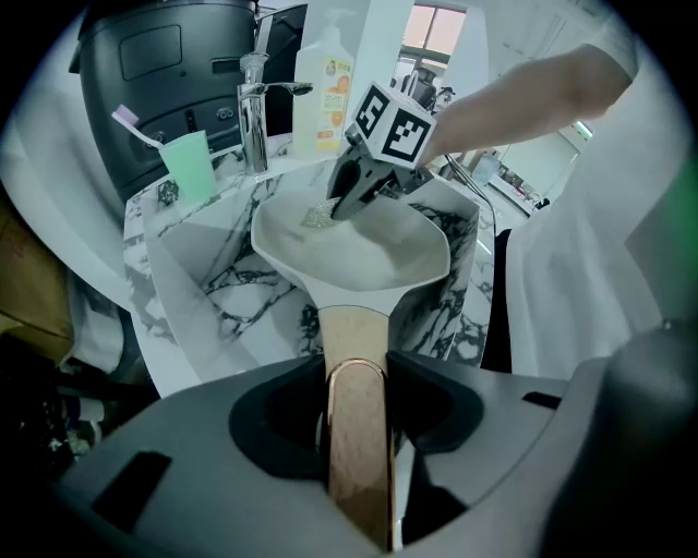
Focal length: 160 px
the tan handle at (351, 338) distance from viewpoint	10.6 cm
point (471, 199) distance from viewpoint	24.9 cm
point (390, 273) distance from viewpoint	31.4 cm
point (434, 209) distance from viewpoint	30.7 cm
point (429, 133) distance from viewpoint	14.4 cm
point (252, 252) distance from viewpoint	30.6 cm
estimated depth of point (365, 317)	12.7 cm
